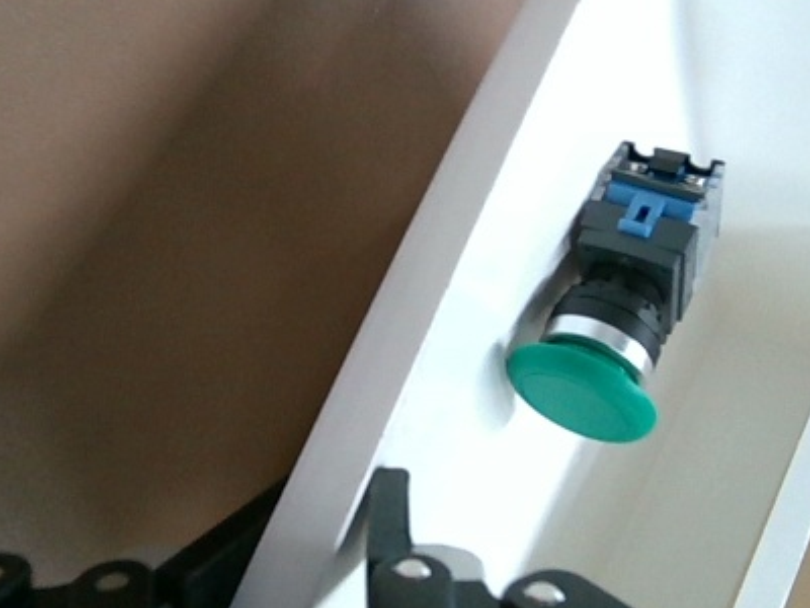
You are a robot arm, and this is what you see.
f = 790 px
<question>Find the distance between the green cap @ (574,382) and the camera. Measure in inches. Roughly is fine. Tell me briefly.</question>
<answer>Along the camera's viewing axis, the green cap @ (574,382) is 8 in out.</answer>
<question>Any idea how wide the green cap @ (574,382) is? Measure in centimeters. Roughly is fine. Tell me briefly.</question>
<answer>A gripper closing on the green cap @ (574,382) needs an opening of about 4 cm.</answer>
